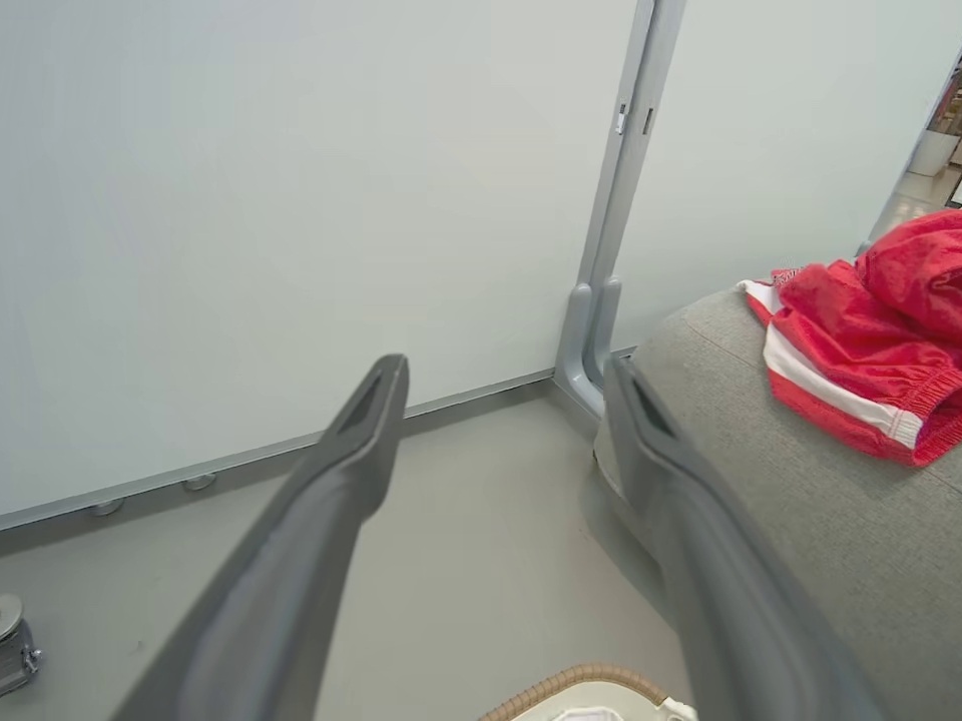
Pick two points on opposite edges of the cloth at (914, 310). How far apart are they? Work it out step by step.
Physical size ≈ 15.8 cm
Opposite edges: (891, 231), (955, 443)
Size in the image = √((955 - 891)² + (443 - 231)²) = 221 px
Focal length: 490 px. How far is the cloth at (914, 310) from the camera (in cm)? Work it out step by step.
Distance from the camera = focal length × physical size / size in the image = 490 × 15.8 / 221 = 35.0 cm
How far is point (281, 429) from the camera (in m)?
0.58
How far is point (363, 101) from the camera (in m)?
0.44
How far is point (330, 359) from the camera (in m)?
0.56
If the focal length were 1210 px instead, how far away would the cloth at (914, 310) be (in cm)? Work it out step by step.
Distance from the camera = focal length × physical size / size in the image = 1210 × 15.8 / 221 = 86.5 cm
